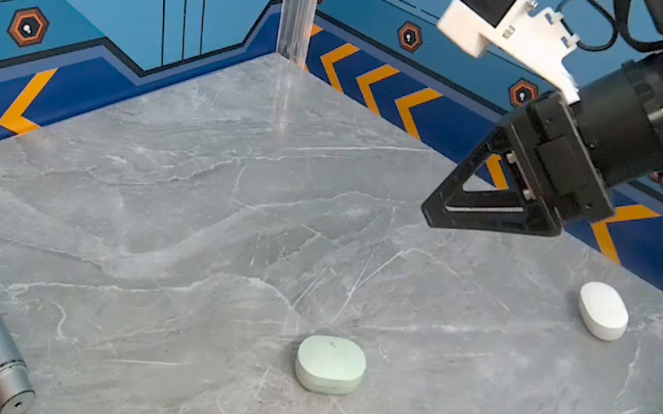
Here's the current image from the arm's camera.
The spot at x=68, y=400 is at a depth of 432 mm.
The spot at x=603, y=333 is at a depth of 604 mm.
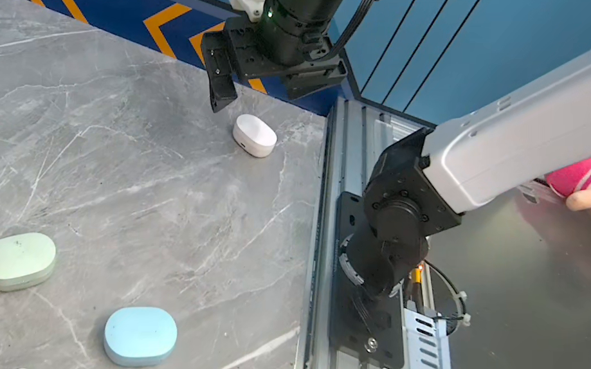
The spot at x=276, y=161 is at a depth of 573 mm.
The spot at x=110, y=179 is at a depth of 445 mm.
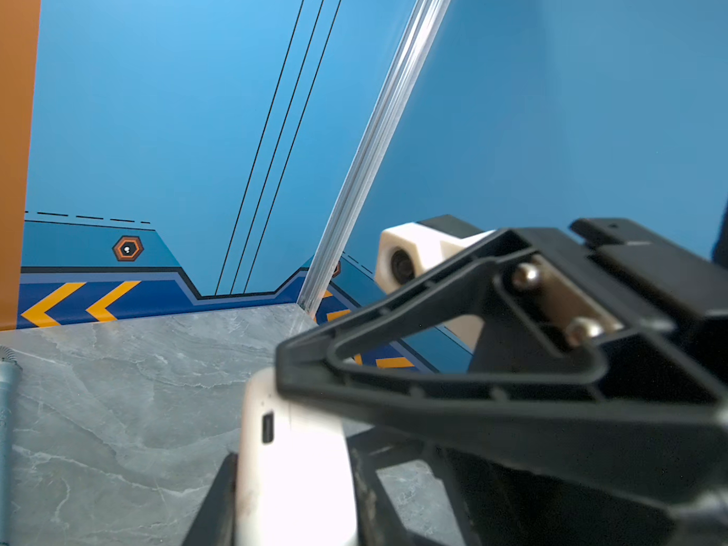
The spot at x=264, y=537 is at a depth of 66 mm.
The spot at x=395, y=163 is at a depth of 784 mm.
